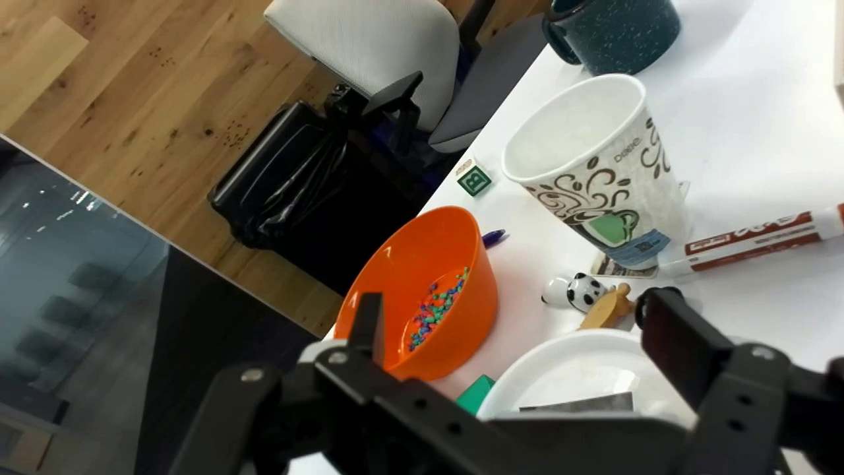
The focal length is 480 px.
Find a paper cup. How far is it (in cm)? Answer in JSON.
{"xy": [584, 159], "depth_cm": 26.6}
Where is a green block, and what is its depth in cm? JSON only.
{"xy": [470, 396], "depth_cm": 33.3}
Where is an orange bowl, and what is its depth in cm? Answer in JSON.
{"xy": [435, 246], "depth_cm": 48.3}
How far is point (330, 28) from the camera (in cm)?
137.7
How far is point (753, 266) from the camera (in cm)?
28.4
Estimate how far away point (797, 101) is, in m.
0.330
